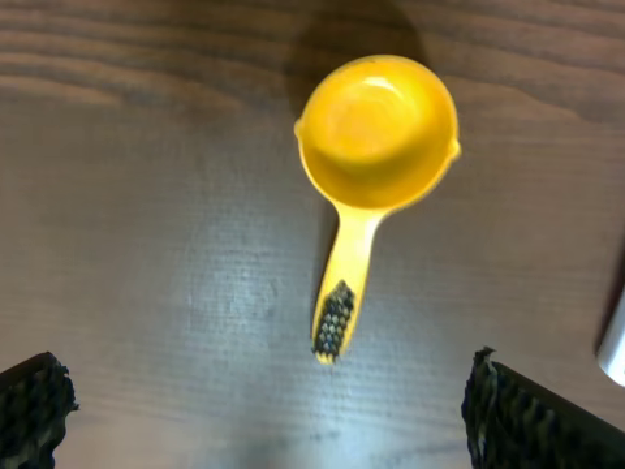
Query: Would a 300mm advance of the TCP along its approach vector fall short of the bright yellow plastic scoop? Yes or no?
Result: no
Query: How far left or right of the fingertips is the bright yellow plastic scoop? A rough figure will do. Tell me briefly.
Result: Approximately 50mm to the right.
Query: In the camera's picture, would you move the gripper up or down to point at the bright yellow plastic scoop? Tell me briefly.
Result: Up from the camera's view.
